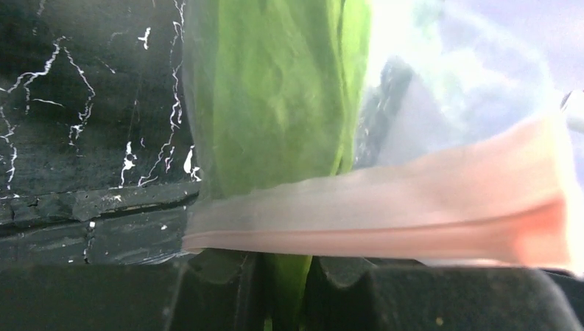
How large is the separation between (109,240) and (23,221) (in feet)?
0.25

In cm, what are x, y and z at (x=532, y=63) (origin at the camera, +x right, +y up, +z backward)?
(46.9, 19.9, -62.3)

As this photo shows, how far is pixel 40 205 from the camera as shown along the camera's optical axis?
0.24m

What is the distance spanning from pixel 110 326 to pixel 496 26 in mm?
822

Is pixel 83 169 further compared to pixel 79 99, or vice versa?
pixel 83 169

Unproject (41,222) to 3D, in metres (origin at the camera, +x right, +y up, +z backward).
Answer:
(-0.200, -0.045, -0.248)

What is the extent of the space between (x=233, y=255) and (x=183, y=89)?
0.24 m

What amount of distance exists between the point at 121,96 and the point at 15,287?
0.834 feet

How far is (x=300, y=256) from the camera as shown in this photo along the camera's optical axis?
0.279 feet

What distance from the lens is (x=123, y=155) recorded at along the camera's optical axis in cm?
27.4

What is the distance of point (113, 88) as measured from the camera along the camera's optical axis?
0.24 meters

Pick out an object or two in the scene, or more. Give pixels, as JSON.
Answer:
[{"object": "zipper", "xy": [394, 214]}]

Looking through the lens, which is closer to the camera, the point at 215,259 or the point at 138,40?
the point at 215,259

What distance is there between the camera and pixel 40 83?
0.21 m

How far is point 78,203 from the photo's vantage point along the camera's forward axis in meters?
0.26

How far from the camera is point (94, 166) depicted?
25.9 centimetres

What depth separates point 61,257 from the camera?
0.27 m

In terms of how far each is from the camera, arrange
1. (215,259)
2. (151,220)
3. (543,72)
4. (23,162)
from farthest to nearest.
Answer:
(543,72)
(151,220)
(23,162)
(215,259)
